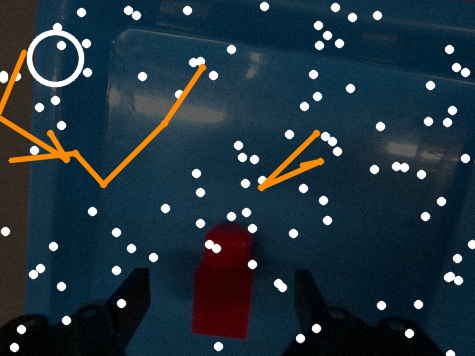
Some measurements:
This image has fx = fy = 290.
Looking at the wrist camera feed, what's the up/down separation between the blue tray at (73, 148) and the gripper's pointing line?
up 8.0 cm
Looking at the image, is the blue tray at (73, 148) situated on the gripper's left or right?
left
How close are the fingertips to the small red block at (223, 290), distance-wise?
1.1 cm
